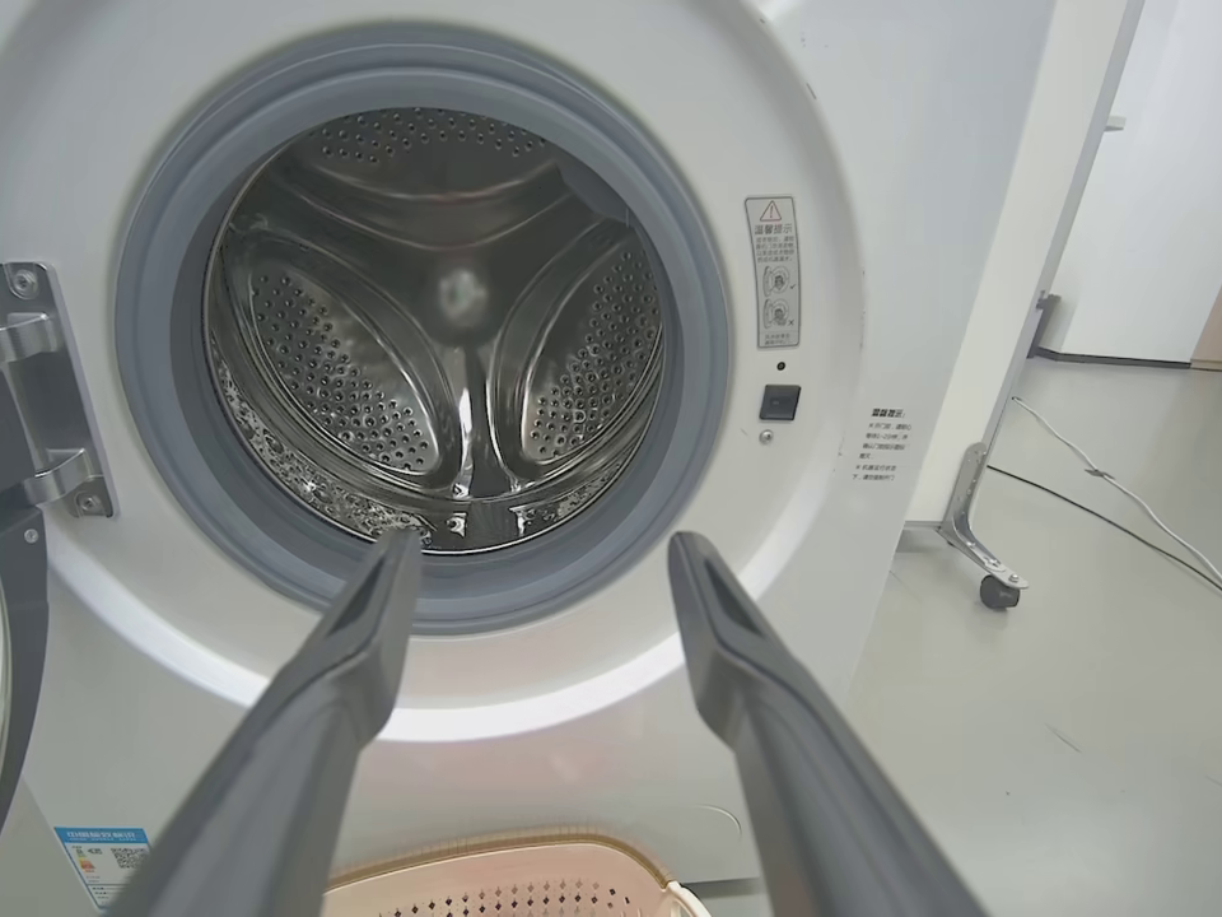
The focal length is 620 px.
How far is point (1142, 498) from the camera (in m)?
1.386
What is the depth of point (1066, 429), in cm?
179.8
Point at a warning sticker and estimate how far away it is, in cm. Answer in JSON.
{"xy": [773, 227], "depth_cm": 28.6}
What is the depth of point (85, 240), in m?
0.285
